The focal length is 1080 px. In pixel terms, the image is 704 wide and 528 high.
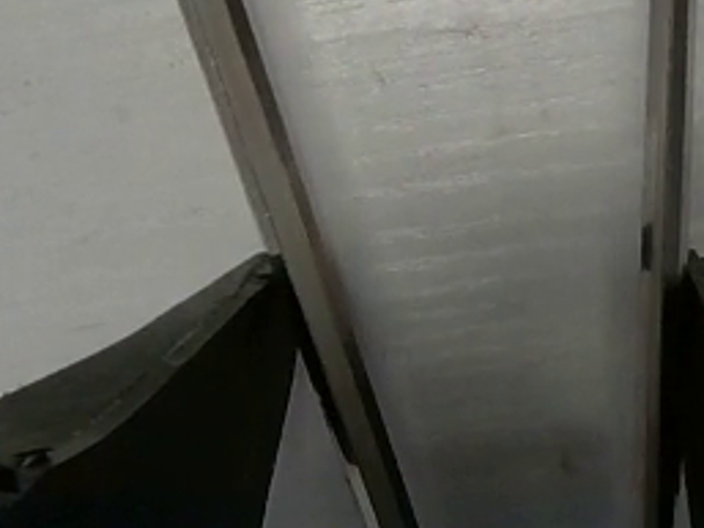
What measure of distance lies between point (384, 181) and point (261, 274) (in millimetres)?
23

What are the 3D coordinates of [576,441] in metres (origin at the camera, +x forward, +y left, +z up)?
(0.152, -0.032, -0.025)

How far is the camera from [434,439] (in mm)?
155

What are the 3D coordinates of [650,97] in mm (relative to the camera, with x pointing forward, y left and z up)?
(142, -41, 23)

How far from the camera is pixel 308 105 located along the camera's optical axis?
0.150 meters

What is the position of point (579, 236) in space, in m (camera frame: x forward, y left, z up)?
(0.147, -0.031, 0.004)

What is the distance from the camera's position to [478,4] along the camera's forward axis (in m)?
0.144

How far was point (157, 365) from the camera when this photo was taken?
0.108 metres

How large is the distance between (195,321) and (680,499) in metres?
0.075

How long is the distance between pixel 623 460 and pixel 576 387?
0.50 inches

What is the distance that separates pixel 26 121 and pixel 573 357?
0.274 ft

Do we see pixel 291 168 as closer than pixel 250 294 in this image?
No

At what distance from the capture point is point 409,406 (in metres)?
0.155

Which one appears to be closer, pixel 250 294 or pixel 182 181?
pixel 250 294

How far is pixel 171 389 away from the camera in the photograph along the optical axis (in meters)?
0.103

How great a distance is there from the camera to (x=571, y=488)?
15.3 cm

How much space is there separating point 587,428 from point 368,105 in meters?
0.055

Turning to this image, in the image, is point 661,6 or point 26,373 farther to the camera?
point 26,373

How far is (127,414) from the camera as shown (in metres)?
0.095

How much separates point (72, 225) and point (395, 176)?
0.046 m

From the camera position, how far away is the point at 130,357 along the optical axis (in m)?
0.110
